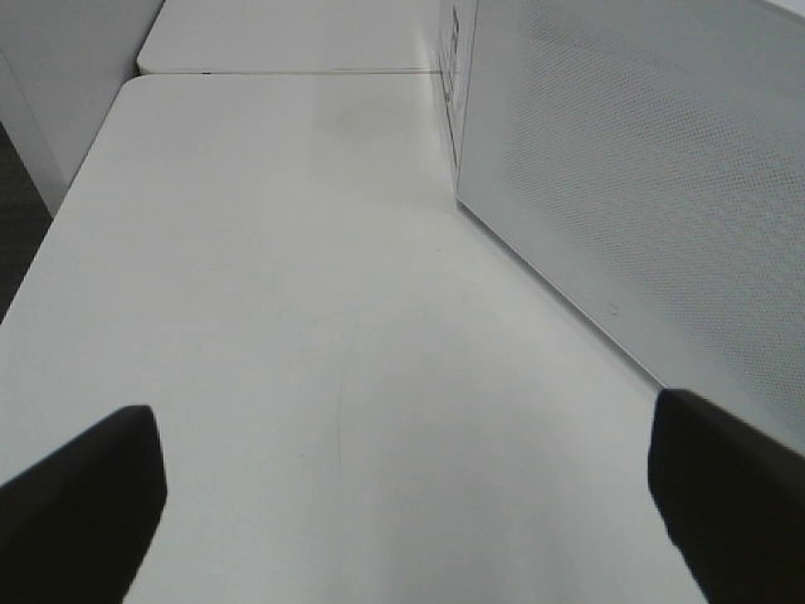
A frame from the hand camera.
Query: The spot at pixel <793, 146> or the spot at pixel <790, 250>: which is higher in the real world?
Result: The spot at pixel <793, 146>.
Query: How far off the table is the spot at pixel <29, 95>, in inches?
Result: 3.2 inches.
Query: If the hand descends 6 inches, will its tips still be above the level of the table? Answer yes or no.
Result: Yes.
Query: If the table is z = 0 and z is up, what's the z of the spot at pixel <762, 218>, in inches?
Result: 6.2 inches.
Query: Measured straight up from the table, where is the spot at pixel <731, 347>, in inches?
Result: 2.9 inches.
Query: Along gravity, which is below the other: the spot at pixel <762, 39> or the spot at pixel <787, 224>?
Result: The spot at pixel <787, 224>.
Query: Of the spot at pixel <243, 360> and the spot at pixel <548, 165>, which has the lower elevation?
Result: The spot at pixel <243, 360>.
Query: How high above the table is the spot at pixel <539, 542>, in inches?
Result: 0.0 inches.
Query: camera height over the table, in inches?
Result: 14.1 inches.
